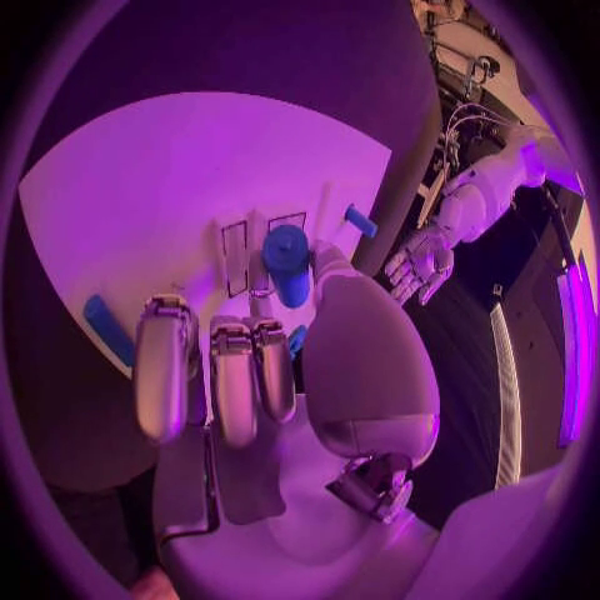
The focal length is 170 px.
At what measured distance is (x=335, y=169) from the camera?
14.9 cm

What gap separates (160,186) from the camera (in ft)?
0.201

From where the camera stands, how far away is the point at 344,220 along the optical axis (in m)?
0.217

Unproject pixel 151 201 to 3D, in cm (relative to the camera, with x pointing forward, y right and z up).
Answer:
(6.1, -7.1, 3.9)

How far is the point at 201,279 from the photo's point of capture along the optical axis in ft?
0.362

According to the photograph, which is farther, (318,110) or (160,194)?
(318,110)

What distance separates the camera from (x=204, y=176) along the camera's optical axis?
75 mm

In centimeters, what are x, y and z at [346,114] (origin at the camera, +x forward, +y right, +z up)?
(11.8, 4.8, 13.8)

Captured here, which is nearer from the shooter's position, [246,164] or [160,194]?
[160,194]

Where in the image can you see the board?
(150,188)

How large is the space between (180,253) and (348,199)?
190 millimetres

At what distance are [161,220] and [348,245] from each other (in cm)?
26.7

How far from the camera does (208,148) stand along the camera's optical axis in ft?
0.221

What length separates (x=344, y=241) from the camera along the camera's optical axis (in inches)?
10.18

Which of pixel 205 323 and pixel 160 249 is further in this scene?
pixel 205 323

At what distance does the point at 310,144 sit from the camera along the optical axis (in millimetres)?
111

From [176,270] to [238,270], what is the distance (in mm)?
49

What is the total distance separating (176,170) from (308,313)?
276mm
